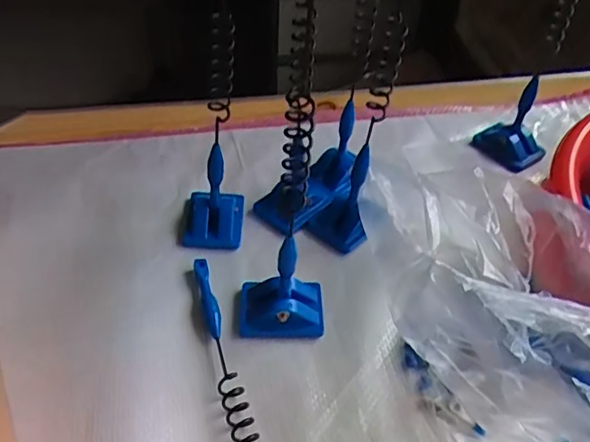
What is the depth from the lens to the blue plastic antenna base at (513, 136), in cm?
41.2
